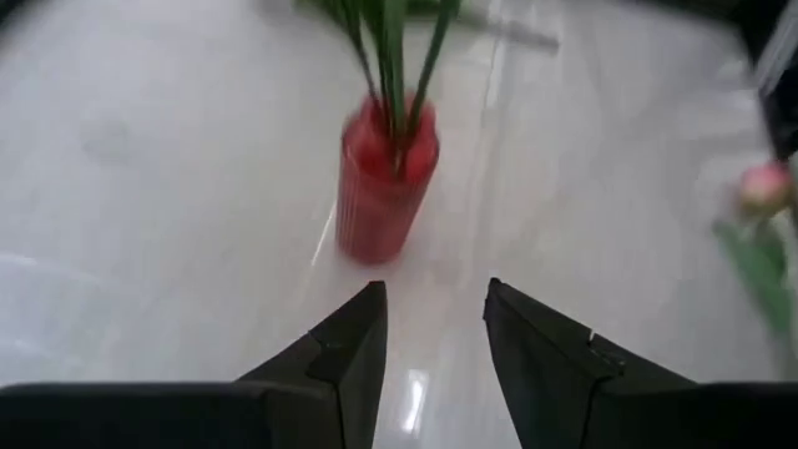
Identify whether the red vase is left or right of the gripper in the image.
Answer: left
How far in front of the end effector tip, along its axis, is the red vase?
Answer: around 11.7 centimeters
